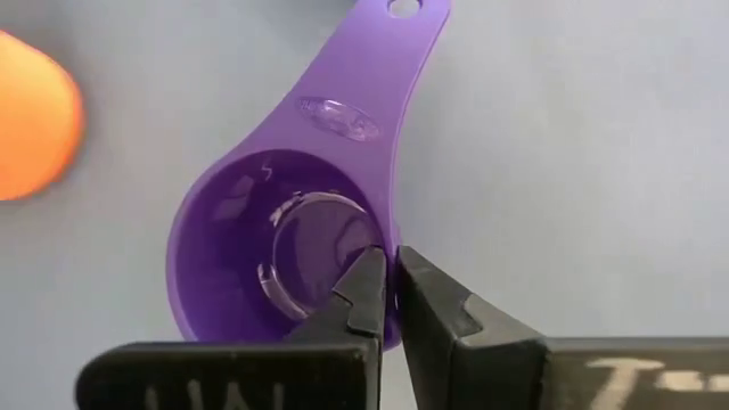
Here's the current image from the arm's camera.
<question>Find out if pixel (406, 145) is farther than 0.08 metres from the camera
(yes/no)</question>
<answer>yes</answer>
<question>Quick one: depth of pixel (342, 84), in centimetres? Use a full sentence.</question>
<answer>From the viewpoint of this photo, pixel (342, 84) is 10.9 centimetres away.</answer>
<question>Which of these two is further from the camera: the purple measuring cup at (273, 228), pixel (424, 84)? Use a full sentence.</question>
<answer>Comparing how far the purple measuring cup at (273, 228) and pixel (424, 84) are from the camera, the farther is pixel (424, 84).</answer>
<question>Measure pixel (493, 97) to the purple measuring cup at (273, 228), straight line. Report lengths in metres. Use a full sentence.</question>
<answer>The estimated distance from the purple measuring cup at (273, 228) to pixel (493, 97) is 0.108 metres.</answer>
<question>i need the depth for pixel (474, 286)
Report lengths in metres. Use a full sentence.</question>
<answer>Looking through the camera, pixel (474, 286) is about 0.155 metres away.</answer>
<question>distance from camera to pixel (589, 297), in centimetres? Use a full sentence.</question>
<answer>Pixel (589, 297) has a depth from the camera of 14.8 centimetres.</answer>
